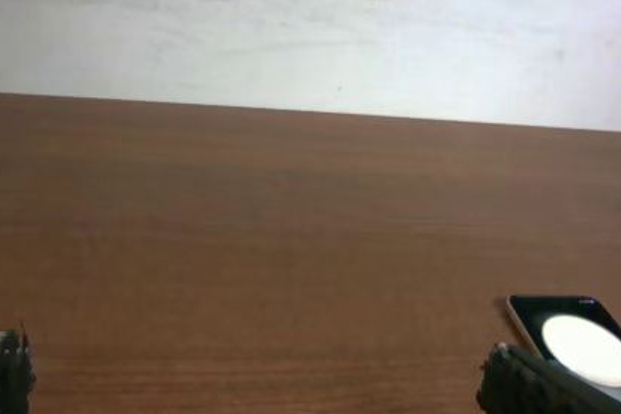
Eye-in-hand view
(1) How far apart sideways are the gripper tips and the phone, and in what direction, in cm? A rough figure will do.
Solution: Probably 21 cm to the right.
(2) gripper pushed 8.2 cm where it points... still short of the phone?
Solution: yes
